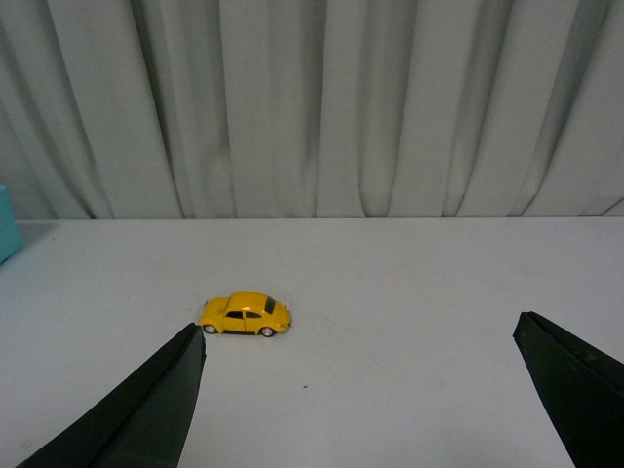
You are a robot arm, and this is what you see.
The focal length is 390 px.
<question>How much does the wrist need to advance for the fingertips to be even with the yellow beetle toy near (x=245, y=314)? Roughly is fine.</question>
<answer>0.24 meters.</answer>
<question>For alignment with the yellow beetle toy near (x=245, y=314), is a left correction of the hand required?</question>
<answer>Yes.</answer>
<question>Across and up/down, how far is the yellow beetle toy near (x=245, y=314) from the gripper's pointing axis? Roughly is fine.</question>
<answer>0.08 meters left; 0.21 meters down.</answer>
